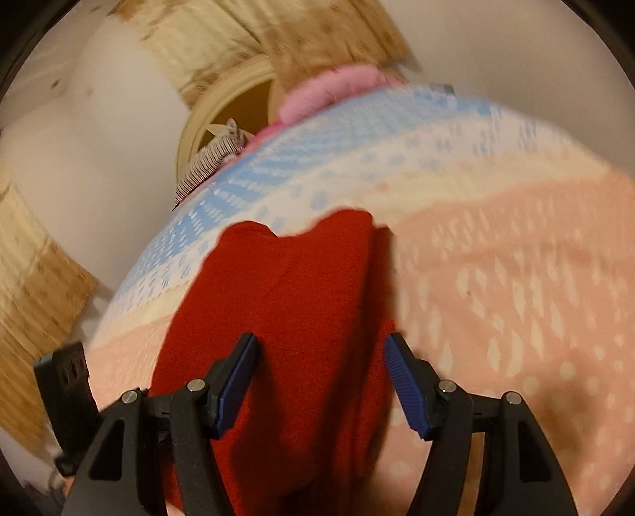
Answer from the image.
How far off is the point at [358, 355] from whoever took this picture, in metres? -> around 0.125 m
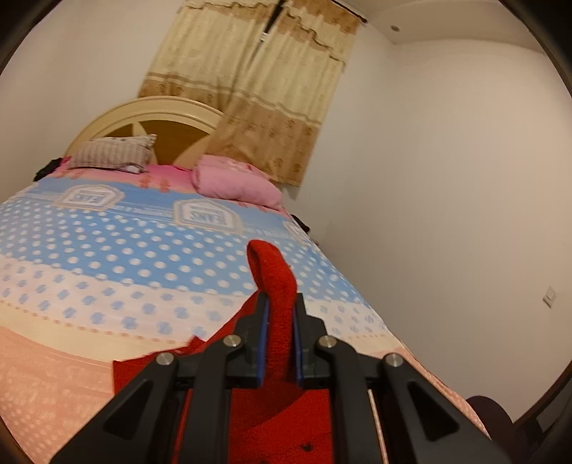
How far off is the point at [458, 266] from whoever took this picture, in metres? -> around 0.948 m
